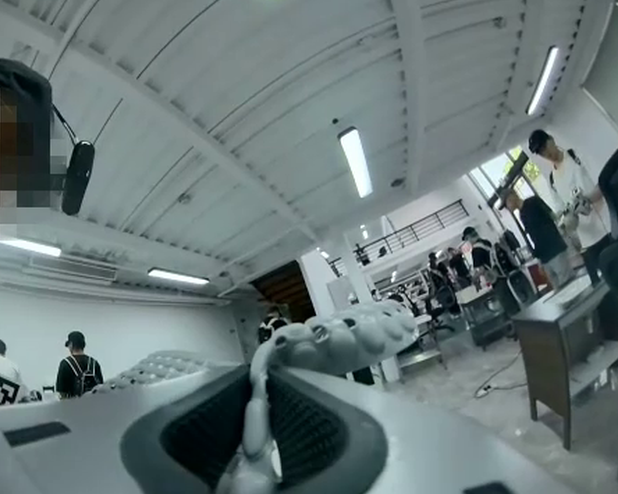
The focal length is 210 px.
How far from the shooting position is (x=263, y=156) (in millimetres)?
2851

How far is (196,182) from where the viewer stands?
2.693 m

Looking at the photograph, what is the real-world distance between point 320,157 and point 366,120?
0.905 meters

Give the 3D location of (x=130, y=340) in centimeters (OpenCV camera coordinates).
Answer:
(-315.4, 168.4, 269.1)

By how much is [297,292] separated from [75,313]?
468.4 centimetres

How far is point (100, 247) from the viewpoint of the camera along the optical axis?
239.9 cm

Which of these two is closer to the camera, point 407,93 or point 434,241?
point 407,93

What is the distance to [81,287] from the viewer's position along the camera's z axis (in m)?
2.244

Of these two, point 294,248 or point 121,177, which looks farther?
point 294,248

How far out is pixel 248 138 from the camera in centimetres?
250.0

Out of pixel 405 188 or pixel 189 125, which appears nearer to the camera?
pixel 189 125

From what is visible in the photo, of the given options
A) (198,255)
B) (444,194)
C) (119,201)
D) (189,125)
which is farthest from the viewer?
(444,194)

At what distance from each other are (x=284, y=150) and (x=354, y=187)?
74.97 inches

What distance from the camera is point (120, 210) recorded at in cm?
235.0

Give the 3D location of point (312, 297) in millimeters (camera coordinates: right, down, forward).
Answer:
(89, 1037, 4318)

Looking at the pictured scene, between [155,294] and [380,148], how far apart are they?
5.300m

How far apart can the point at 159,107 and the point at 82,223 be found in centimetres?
221.2

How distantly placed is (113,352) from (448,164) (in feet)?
24.288

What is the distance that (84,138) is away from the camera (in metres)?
1.354

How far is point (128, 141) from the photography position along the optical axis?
5.613ft

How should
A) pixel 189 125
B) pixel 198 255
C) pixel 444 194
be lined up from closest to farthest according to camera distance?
1. pixel 189 125
2. pixel 198 255
3. pixel 444 194

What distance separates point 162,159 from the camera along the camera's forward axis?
2.123 metres

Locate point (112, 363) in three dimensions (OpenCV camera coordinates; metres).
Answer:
(-3.140, 1.927, 2.177)
